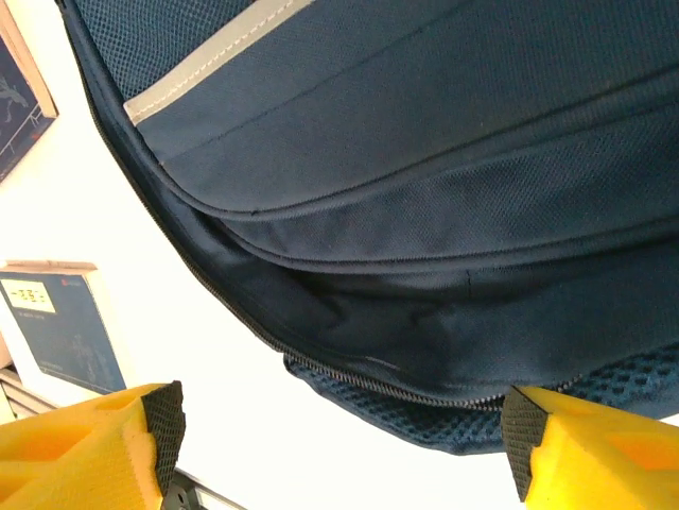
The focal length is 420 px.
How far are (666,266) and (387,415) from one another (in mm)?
100

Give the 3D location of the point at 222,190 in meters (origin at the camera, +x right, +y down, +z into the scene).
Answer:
(-0.043, -0.024, 0.158)

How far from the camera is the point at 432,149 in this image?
0.361ft

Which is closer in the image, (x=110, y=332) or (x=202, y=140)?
(x=202, y=140)

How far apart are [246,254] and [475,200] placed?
106 mm

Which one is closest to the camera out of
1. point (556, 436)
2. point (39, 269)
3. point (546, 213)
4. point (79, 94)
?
point (556, 436)

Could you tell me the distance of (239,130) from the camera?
0.141 m

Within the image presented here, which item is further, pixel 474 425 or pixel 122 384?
pixel 122 384

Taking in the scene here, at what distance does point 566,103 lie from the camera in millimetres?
91

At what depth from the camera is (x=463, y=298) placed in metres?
0.132

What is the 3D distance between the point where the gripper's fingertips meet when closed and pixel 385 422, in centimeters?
7.0

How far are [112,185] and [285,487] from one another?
0.802ft

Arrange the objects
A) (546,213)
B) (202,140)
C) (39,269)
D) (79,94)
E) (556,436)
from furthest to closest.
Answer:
(39,269) > (79,94) > (202,140) > (546,213) > (556,436)

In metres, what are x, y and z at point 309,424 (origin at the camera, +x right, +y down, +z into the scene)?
(-0.017, 0.106, 0.258)

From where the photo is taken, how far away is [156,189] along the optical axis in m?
0.192

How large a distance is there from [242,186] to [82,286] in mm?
263

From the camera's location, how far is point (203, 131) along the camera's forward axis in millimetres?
150

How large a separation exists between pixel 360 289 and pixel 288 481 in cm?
20.6

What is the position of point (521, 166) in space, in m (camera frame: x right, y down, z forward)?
(0.046, -0.022, 0.103)

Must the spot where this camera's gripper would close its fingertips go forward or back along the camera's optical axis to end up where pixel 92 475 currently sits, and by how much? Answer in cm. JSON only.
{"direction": "back", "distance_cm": 3.1}

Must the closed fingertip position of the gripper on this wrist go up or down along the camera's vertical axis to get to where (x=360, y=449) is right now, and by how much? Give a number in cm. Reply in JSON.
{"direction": "down", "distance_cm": 8.0}

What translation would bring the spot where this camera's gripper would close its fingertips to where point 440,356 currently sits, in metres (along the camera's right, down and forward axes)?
(0.031, -0.002, 0.037)

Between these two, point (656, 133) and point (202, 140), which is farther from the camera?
point (202, 140)

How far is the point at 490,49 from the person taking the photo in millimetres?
93

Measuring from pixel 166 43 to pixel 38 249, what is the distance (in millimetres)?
332

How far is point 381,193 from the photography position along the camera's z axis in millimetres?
123

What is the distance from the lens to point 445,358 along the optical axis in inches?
5.10
